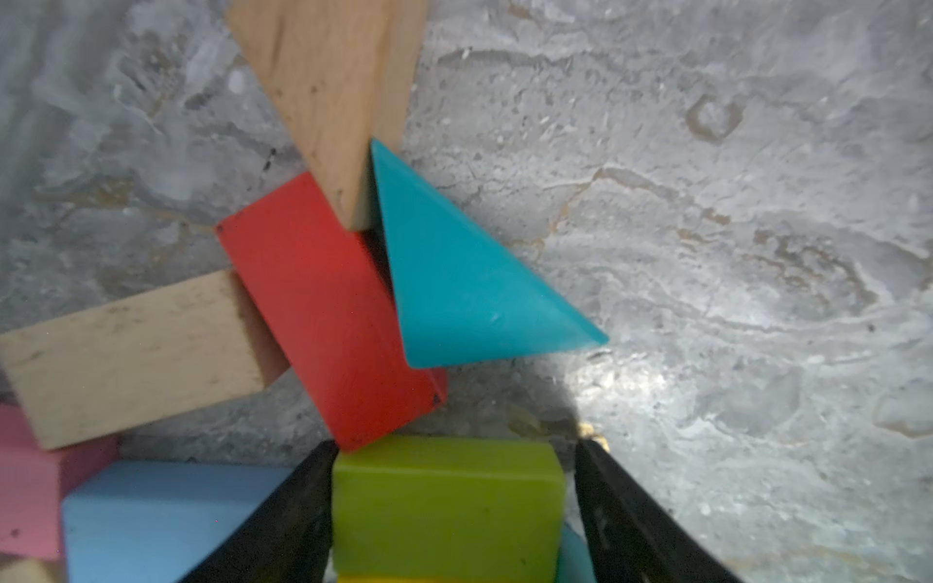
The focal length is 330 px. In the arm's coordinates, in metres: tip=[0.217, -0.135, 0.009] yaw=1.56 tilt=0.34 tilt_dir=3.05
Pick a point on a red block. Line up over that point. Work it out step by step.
Red block: at (306, 265)
Going straight down, the gripper lands at: (460, 459)
Offset right in the picture ≈ -0.036 m
Offset up in the picture ≈ 0.055 m
Picture right, in the arm's axes = (cos(yaw), sin(yaw)) = (cos(1.56), sin(1.56)) = (0.011, 1.000)
Picture up, in the arm's axes = (-sin(yaw), cos(yaw)) = (-1.000, 0.011)
Move = offset right × picture right + offset up × picture up = -0.036 × (0.011, 1.000) + 0.055 × (-1.000, 0.011) = (-0.055, -0.035) m
Target = tip + move = (0.217, -0.135) + (-0.055, -0.035) = (0.162, -0.170) m
Distance to move = √((-0.055)² + (-0.035)²) = 0.065 m
Lined up before the move (within 0.02 m)? 0.065 ≥ 0.02, so no
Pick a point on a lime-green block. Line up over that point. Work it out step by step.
Lime-green block: at (448, 506)
Going straight down, the gripper lands at: (460, 459)
Offset right in the picture ≈ -0.003 m
Offset up in the picture ≈ -0.002 m
Picture right, in the arm's axes = (cos(yaw), sin(yaw)) = (cos(1.56), sin(1.56)) = (0.011, 1.000)
Picture up, in the arm's axes = (-sin(yaw), cos(yaw)) = (-1.000, 0.011)
Move = offset right × picture right + offset up × picture up = -0.003 × (0.011, 1.000) + (-0.002) × (-1.000, 0.011) = (0.002, -0.003) m
Target = tip + move = (0.217, -0.135) + (0.002, -0.003) = (0.219, -0.138) m
Distance to move = √(0.002² + (-0.003)²) = 0.004 m
Lined up before the move (within 0.02 m)? 0.004 < 0.02, so yes
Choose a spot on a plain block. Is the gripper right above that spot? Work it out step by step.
Plain block: at (170, 351)
Going straight down, the gripper lands at: (460, 459)
Offset right in the picture ≈ -0.070 m
Offset up in the picture ≈ 0.035 m
Picture right, in the arm's axes = (cos(yaw), sin(yaw)) = (cos(1.56), sin(1.56)) = (0.011, 1.000)
Picture up, in the arm's axes = (-sin(yaw), cos(yaw)) = (-1.000, 0.011)
Move = offset right × picture right + offset up × picture up = -0.070 × (0.011, 1.000) + 0.035 × (-1.000, 0.011) = (-0.036, -0.070) m
Target = tip + move = (0.217, -0.135) + (-0.036, -0.070) = (0.181, -0.205) m
Distance to move = √((-0.036)² + (-0.070)²) = 0.079 m
Lined up (within 0.02 m)? 0.079 ≥ 0.02, so no
